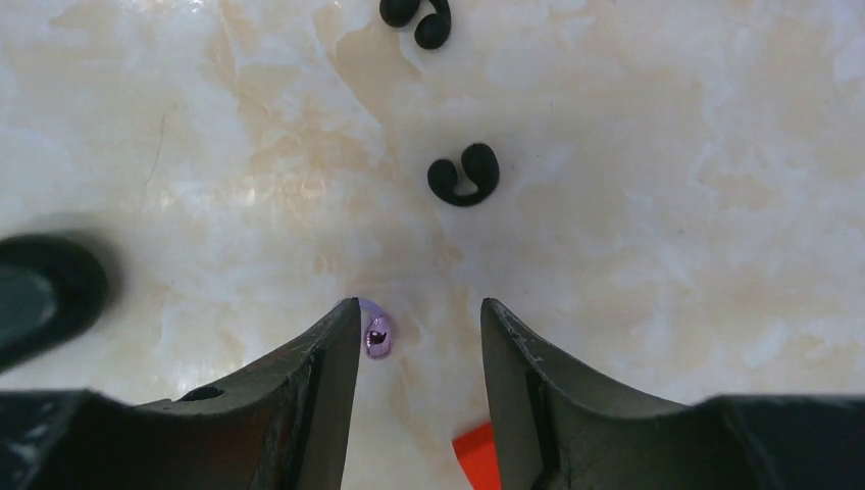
Q: What is the depth value of the purple earbud at (376,337) in m?
A: I'd say 0.178 metres.
Q: Would you say the purple earbud at (376,337) is left or right of the gripper?
A: Left for the purple earbud at (376,337).
